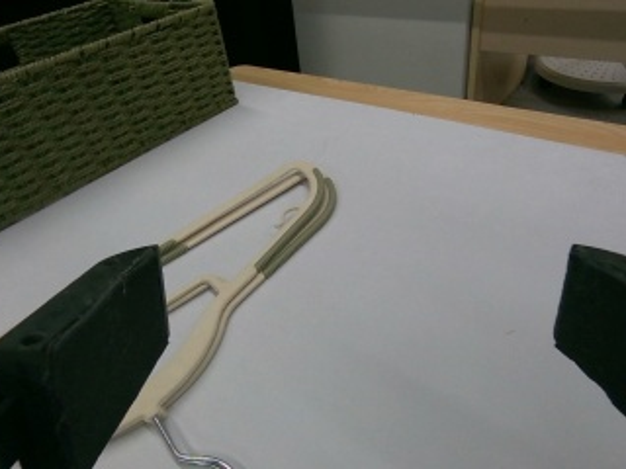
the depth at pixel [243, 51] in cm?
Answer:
152 cm
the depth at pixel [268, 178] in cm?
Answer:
39 cm
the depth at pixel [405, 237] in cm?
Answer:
31 cm
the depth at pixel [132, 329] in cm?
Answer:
8 cm
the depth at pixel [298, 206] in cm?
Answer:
36 cm
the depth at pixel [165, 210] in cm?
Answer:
39 cm
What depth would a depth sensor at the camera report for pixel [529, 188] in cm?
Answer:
33 cm
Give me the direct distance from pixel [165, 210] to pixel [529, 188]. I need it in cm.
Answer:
31 cm
